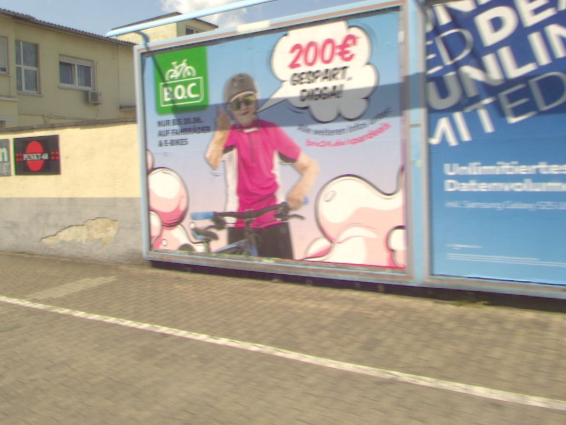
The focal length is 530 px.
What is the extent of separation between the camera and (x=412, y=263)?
215 inches

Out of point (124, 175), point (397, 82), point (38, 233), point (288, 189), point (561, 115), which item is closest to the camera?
point (561, 115)

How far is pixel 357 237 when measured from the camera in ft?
18.9

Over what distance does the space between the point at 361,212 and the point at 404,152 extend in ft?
2.59

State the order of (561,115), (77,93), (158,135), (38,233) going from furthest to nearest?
(77,93) → (38,233) → (158,135) → (561,115)

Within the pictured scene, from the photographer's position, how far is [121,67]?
25.7 metres

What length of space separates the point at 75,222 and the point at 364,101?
16.4 feet

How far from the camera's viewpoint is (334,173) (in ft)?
19.1

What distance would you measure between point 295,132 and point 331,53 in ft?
3.06

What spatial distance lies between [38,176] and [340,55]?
5.53 m

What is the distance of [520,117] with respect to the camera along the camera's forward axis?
191 inches

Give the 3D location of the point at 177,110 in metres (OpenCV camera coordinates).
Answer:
(-1.38, -1.28, 6.84)

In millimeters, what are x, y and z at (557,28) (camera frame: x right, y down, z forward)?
(2401, -1545, 4635)

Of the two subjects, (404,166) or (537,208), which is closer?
(537,208)

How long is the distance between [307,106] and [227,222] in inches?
68.7

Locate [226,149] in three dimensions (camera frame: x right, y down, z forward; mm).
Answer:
(-696, -748, 6493)

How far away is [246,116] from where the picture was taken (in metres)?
6.32

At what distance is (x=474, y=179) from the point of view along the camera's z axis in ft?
16.8

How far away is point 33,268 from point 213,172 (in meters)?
3.10

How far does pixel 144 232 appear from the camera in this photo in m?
7.30

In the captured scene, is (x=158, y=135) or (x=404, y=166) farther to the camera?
(x=158, y=135)

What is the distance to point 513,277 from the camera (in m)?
5.04

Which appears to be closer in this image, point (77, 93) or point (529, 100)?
point (529, 100)
